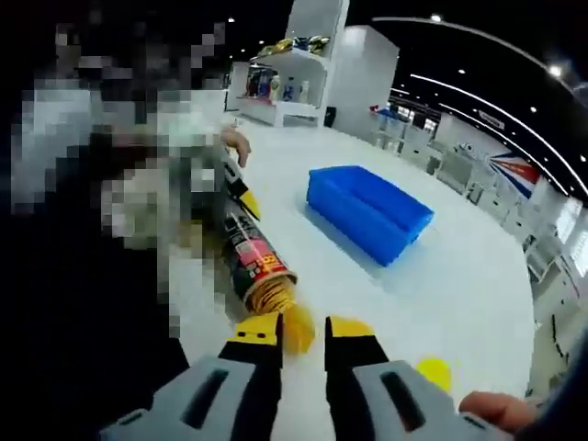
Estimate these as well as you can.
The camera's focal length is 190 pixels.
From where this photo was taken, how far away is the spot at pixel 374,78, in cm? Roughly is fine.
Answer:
Approx. 231 centimeters
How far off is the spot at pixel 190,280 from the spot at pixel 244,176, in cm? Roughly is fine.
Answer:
Approx. 32 centimeters
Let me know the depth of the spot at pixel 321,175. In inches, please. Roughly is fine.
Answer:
Approx. 15 inches
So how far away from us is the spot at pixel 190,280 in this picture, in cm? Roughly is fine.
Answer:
Approx. 22 centimeters
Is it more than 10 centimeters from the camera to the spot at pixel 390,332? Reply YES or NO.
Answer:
YES
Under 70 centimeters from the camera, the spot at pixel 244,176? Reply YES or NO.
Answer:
YES
